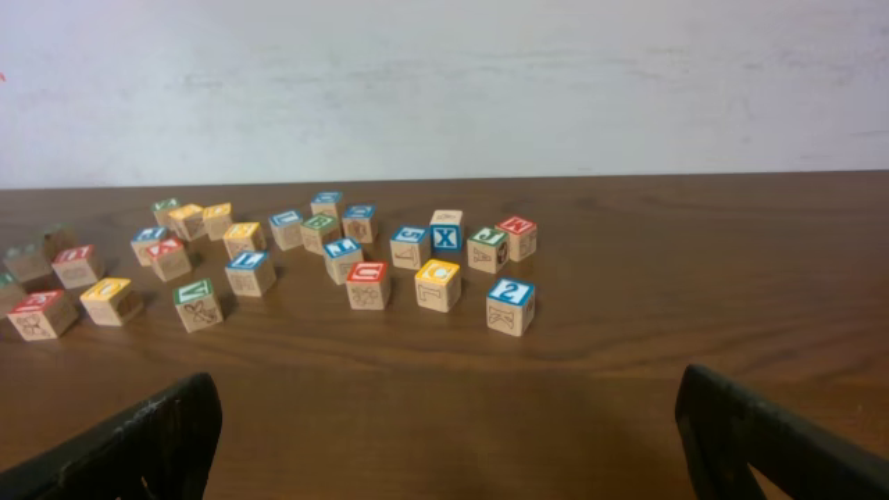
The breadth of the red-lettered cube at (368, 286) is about 3.5 centimeters.
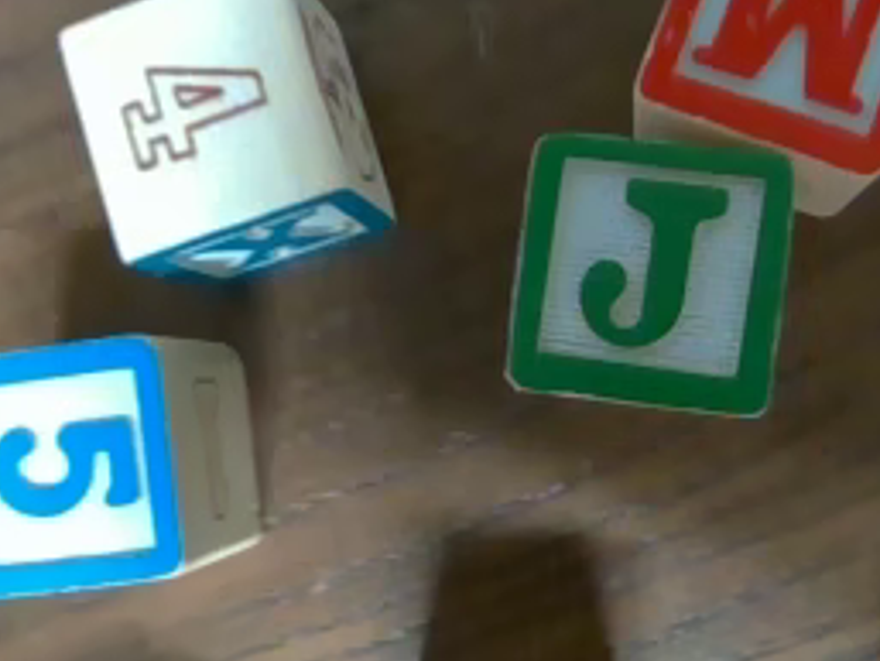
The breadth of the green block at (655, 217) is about 3.0 centimeters.
